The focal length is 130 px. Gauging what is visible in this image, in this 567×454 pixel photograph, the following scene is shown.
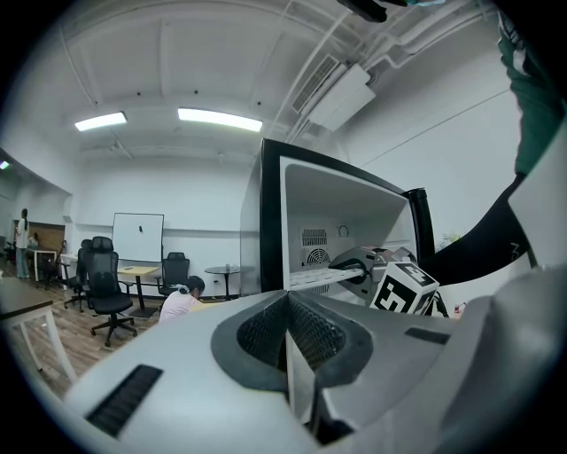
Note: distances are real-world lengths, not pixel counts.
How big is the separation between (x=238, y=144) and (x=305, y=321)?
320.8 centimetres

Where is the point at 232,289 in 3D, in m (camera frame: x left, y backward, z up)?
(1.085, -2.506, -1.324)

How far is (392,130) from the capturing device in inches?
46.53

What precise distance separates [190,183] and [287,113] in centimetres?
235.2

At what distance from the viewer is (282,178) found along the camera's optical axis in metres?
0.14

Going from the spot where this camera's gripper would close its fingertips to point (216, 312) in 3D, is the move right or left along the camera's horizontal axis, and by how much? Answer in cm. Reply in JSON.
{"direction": "left", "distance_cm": 5.1}

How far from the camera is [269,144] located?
0.467 feet

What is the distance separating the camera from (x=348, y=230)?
0.45 metres

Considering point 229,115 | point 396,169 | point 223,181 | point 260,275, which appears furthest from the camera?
point 223,181

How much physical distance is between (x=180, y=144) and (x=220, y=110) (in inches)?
43.15

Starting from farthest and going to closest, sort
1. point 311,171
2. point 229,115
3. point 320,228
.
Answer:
point 229,115 > point 320,228 > point 311,171

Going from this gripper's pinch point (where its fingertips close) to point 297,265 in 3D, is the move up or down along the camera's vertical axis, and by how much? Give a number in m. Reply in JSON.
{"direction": "down", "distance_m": 0.055}

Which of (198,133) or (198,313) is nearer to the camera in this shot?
(198,313)

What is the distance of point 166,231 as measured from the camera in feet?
7.07

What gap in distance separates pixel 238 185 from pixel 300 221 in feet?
9.27

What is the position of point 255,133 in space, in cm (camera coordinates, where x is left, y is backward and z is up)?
(57.6, -228.3, 180.6)

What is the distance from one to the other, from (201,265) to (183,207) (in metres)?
1.23

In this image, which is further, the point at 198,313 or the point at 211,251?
the point at 211,251

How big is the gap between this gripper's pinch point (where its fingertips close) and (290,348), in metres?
0.08

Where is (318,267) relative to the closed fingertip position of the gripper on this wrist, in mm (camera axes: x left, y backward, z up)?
(-86, -252, -65)

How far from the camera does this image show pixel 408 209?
0.933ft

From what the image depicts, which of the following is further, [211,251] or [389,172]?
[211,251]

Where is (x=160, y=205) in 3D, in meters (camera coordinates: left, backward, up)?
(2.502, -2.104, 0.410)

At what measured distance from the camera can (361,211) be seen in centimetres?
33.5

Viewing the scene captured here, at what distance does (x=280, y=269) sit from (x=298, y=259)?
0.24 m

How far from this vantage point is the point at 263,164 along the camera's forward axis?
0.441 feet

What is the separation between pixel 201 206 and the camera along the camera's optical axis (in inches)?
97.72
